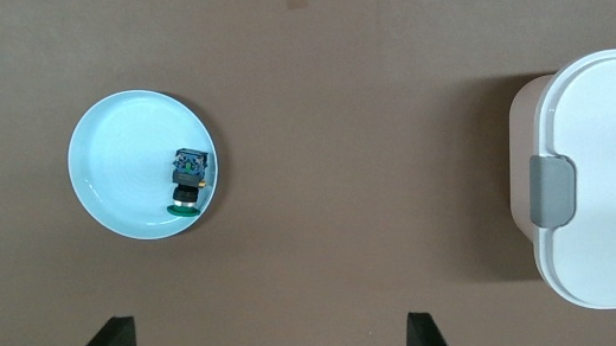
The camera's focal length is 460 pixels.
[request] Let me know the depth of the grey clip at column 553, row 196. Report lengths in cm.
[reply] approx. 41.3 centimeters
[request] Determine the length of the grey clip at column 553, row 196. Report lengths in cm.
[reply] approx. 6.8 centimeters
